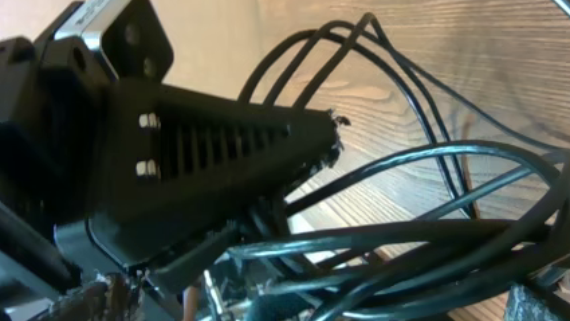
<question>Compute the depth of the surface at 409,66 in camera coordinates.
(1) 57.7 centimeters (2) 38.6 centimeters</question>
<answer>2</answer>
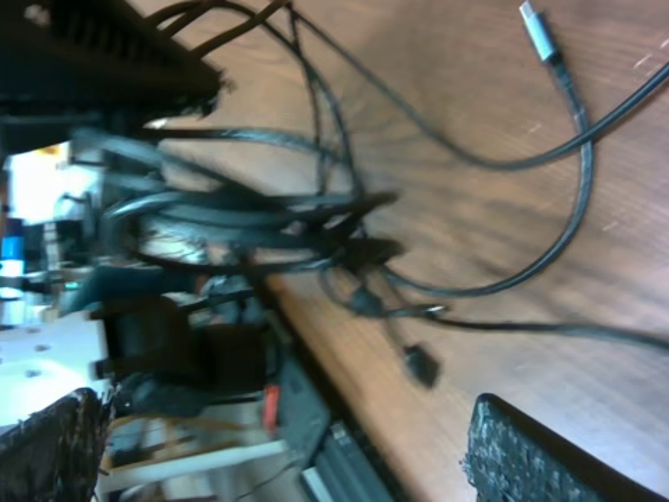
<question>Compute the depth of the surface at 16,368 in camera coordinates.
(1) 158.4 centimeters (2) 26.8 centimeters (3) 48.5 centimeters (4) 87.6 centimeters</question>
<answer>2</answer>
